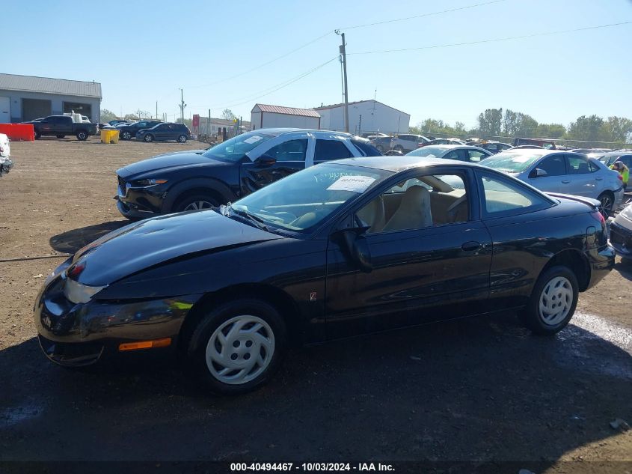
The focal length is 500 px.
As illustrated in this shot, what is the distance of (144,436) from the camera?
9.37 ft

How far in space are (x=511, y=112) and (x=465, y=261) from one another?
72.2m

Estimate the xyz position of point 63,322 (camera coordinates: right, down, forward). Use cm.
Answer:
(-153, 51, 299)

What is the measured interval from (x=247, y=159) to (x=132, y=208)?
1.81m

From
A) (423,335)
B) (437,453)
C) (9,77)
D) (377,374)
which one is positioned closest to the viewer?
(437,453)

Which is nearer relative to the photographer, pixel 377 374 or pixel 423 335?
pixel 377 374

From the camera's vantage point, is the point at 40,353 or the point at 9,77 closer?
the point at 40,353

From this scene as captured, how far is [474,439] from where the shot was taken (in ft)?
9.72

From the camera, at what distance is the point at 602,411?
133 inches

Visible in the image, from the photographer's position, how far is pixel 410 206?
4273mm

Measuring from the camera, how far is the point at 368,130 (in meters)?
63.0

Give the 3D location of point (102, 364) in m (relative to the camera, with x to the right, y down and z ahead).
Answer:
(-1.29, 0.76, 2.98)

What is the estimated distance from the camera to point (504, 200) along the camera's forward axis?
4.37 metres

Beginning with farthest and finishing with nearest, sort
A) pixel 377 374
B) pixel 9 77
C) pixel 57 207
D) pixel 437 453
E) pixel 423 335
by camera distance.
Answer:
pixel 9 77 > pixel 57 207 > pixel 423 335 > pixel 377 374 > pixel 437 453

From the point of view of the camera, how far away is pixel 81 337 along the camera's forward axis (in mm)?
2939

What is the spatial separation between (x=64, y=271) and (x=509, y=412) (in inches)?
126

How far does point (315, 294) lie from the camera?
3.41 m

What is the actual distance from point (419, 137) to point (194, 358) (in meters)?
35.5

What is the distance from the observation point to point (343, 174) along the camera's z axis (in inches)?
167

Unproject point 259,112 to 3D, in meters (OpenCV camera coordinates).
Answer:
(-4.52, -10.01, 40.00)

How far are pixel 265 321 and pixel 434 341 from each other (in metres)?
1.79

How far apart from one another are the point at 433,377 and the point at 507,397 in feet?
1.72

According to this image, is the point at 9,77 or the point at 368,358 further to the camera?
the point at 9,77
